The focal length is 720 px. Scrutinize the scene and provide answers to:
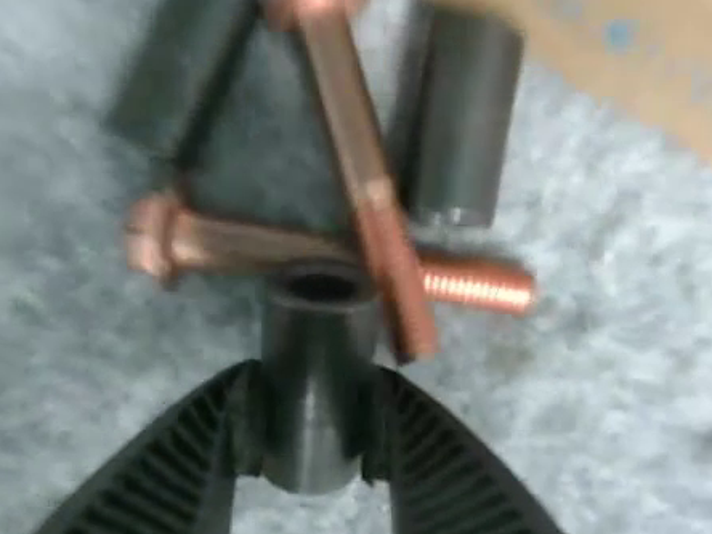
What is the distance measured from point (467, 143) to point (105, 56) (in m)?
0.072

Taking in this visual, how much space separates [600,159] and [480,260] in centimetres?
3.1

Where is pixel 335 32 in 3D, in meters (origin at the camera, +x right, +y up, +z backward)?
(-0.003, 0.041, -0.126)

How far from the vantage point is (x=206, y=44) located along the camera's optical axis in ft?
0.409

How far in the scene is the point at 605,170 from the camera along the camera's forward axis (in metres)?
0.136

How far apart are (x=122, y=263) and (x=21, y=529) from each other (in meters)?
0.055

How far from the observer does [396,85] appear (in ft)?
0.451

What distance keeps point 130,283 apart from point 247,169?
0.103ft

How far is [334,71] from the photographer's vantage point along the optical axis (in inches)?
4.92

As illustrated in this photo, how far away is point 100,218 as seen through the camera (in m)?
0.139

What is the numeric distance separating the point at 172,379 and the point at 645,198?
0.096 metres

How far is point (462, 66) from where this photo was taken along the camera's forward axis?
0.123 m

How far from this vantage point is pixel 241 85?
0.455 feet

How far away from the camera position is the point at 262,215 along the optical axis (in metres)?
0.138

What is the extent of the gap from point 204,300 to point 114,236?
2.1 centimetres

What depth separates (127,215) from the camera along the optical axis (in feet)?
0.456

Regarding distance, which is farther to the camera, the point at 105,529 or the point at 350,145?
the point at 350,145

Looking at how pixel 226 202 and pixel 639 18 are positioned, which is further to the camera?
pixel 226 202

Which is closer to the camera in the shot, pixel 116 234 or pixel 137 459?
pixel 137 459

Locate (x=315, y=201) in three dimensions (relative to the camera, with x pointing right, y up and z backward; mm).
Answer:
(-8, 13, -138)

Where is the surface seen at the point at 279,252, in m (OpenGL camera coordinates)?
(-0.014, 0.003, -0.128)
